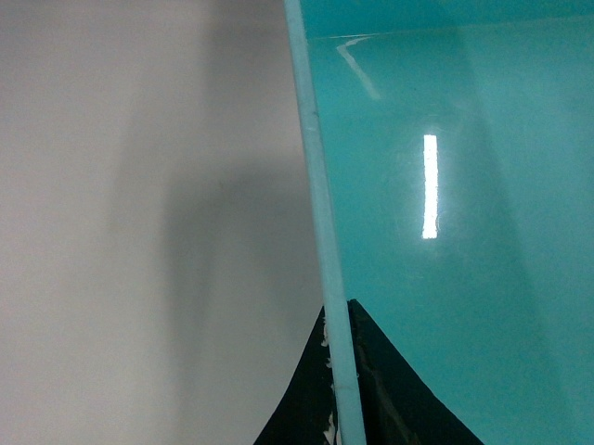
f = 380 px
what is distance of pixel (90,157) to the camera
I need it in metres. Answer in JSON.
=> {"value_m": 0.273}
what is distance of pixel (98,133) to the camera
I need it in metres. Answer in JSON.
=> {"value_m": 0.282}
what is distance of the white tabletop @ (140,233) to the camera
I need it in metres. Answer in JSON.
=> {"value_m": 0.251}
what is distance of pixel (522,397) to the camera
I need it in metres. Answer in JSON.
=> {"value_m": 0.157}
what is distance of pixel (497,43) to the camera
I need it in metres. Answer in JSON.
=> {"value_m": 0.201}
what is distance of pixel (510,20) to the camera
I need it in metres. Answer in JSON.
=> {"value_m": 0.202}
